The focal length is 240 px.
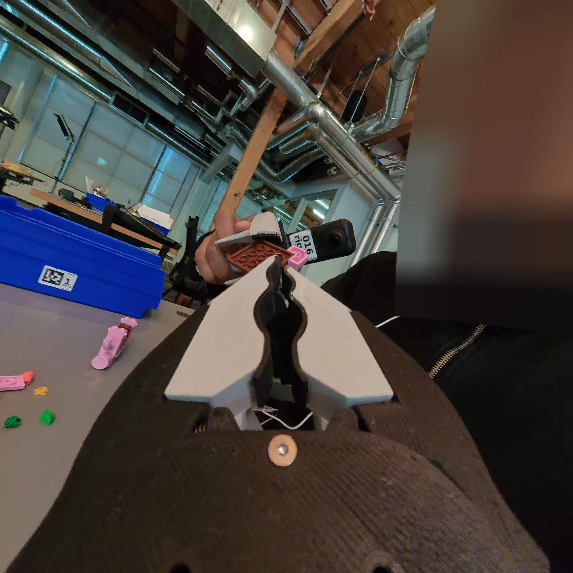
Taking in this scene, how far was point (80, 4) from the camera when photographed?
3099 mm

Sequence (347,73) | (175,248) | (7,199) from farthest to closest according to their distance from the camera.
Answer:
(347,73) → (175,248) → (7,199)

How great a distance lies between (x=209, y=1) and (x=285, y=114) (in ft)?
4.62

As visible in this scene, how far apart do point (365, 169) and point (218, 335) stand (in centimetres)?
316.7

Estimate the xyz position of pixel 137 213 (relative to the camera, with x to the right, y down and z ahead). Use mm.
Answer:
(-1395, -681, 2245)

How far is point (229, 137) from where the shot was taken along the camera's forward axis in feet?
13.30

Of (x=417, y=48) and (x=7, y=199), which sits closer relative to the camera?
(x=7, y=199)

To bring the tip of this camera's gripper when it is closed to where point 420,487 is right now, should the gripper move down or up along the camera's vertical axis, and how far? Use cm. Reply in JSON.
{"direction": "down", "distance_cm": 5.2}

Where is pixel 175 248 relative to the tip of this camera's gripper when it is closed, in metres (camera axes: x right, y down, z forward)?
(-0.747, -0.241, 1.463)

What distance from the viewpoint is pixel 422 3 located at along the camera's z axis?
1.99m

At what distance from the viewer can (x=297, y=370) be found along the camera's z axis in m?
0.07

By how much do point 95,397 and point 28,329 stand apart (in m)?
0.14

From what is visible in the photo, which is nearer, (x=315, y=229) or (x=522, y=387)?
(x=522, y=387)

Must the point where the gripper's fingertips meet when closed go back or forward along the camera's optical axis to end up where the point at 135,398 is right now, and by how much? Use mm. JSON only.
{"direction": "back", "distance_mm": 89}

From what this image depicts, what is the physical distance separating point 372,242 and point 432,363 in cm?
334.6

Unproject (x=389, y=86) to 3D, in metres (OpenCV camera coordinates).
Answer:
(0.861, -1.660, 2.000)

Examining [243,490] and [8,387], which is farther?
[8,387]

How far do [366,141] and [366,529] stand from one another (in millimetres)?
3617

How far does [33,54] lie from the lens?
442.5cm

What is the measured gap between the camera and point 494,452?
190mm

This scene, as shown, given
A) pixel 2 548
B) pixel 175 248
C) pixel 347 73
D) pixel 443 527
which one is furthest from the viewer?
pixel 347 73

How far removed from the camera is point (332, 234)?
0.29 m

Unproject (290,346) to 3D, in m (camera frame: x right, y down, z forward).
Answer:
(0.006, 0.103, 0.410)

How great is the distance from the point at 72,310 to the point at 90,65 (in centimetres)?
589.2

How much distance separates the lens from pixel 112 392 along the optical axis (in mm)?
250

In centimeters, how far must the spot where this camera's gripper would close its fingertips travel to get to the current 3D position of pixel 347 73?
376.9

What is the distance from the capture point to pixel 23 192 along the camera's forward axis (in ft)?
14.26
